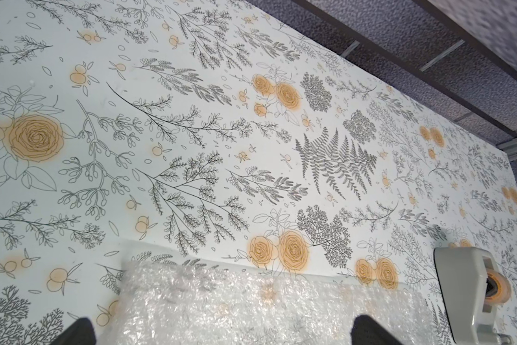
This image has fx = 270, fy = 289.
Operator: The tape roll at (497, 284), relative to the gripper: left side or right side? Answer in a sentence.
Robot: It's right for the tape roll at (497, 284).
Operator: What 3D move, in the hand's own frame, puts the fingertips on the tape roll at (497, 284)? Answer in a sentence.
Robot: It's 35.3 cm right, 17.7 cm down and 18.0 cm forward.
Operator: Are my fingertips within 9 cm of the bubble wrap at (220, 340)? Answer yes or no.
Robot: no
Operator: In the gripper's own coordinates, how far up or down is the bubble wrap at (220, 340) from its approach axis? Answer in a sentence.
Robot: Move 12.6 cm down.
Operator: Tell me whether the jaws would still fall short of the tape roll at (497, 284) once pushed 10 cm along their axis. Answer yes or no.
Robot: yes
